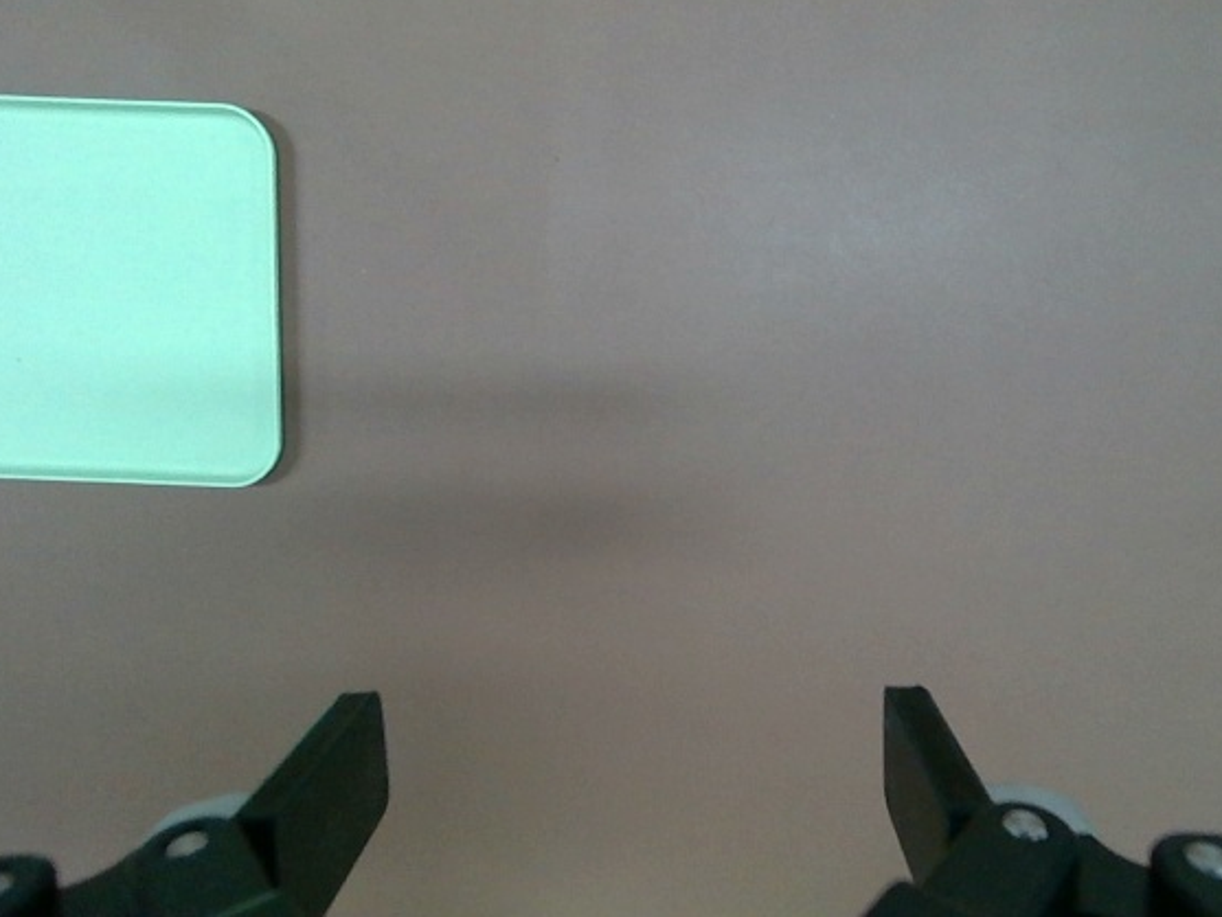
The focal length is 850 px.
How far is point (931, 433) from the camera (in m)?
0.601
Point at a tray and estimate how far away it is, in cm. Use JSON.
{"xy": [132, 323], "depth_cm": 59.7}
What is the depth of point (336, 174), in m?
0.585
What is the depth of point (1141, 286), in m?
0.585
